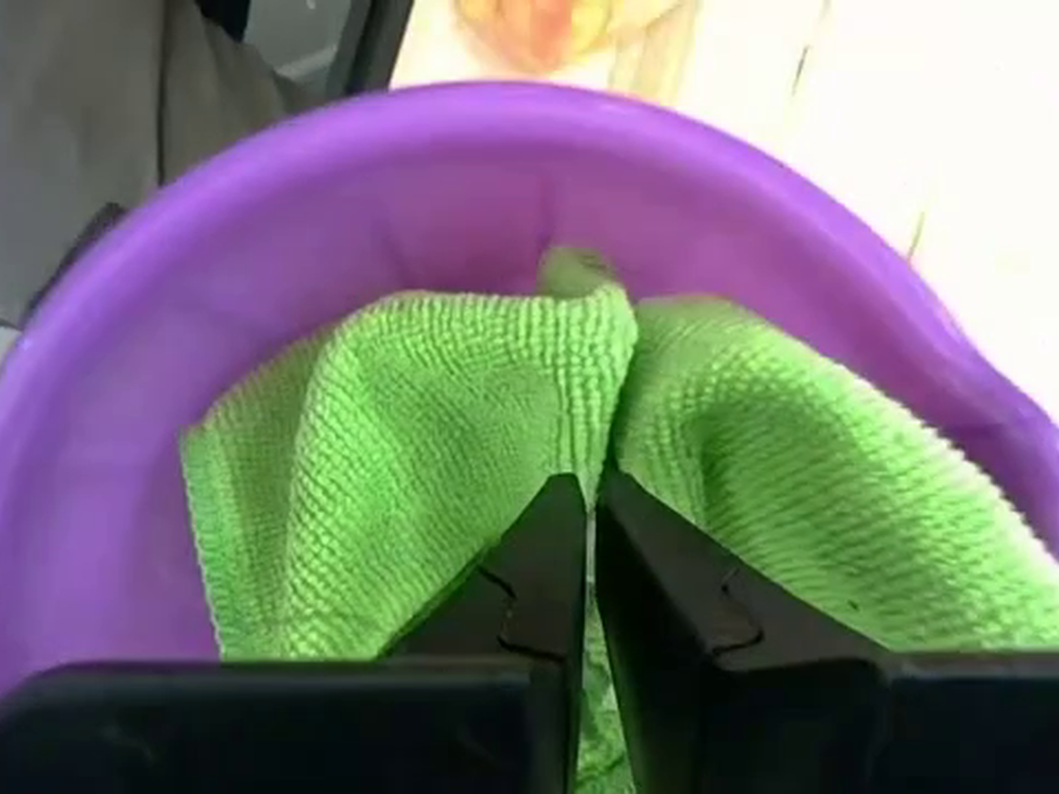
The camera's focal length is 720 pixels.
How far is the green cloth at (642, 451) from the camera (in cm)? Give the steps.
True size ≈ 12.4 cm
Edge pixels: (184, 458), (949, 447)
Size in pixels = √((949 - 184)² + (458 - 447)²) = 765 px
Distance = focal length × true size / size in pixels = 720 × 12.4 / 765 = 11.7 cm
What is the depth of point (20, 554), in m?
0.113
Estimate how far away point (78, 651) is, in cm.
12.2
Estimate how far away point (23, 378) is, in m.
0.104
